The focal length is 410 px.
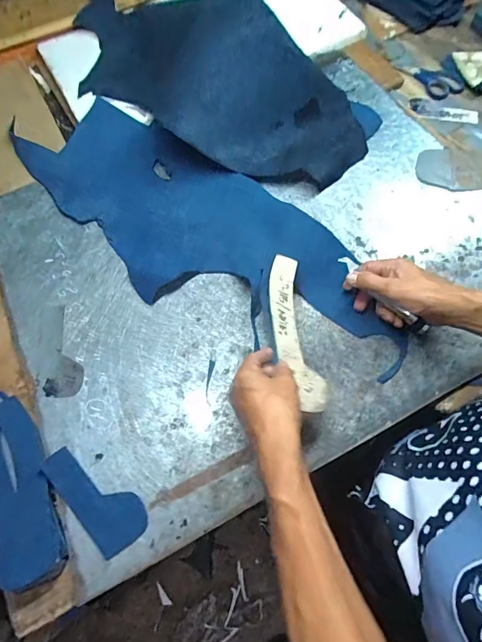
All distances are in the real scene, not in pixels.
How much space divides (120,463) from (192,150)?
470 millimetres

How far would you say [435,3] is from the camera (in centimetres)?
85.8

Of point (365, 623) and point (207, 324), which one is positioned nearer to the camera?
point (365, 623)

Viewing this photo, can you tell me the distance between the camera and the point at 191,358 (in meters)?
0.553

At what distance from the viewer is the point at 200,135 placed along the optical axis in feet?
2.063

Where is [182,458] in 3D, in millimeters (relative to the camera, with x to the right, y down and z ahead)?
(-71, 167, 496)

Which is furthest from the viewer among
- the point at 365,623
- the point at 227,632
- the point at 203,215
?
the point at 227,632

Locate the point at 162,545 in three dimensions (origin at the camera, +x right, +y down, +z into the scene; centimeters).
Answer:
(-8.8, 25.0, 45.5)

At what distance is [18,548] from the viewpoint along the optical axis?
44.5 centimetres

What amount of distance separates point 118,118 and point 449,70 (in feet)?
2.132

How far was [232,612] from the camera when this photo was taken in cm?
118.0

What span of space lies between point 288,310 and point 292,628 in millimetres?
323

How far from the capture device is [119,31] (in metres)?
0.802

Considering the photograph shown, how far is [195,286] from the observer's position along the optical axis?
60.1cm

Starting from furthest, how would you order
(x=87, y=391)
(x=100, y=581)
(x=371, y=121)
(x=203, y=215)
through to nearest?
1. (x=371, y=121)
2. (x=203, y=215)
3. (x=87, y=391)
4. (x=100, y=581)

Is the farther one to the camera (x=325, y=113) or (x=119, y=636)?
(x=119, y=636)

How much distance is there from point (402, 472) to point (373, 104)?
65.8cm

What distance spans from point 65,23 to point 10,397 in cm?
76.9

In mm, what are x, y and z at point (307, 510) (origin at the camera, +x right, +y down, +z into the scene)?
(53, 152, 328)

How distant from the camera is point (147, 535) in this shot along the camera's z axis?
460mm

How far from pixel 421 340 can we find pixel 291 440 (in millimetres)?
282

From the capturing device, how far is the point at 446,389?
20.10 inches

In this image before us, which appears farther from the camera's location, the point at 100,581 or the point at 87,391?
the point at 87,391
